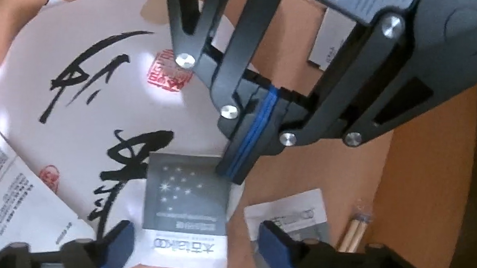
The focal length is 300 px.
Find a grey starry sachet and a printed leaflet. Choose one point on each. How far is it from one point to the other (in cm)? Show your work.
Grey starry sachet: pixel (186, 205), depth ≈ 18.1 cm
Printed leaflet: pixel (19, 205), depth ≈ 17.8 cm
Offset in the image plane ≈ 11.5 cm
Depth offset = 18.1 − 17.8 = 0.3 cm
Straight-line distance = √(offset in the image plane² + depth offset²) = √(11.5² + 0.3²) = 11.5 cm
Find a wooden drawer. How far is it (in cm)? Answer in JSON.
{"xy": [419, 193], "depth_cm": 13.1}
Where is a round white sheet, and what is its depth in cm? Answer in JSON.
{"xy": [101, 77], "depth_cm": 20.0}
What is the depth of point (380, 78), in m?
0.092
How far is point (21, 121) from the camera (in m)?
0.194
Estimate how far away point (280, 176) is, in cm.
18.5
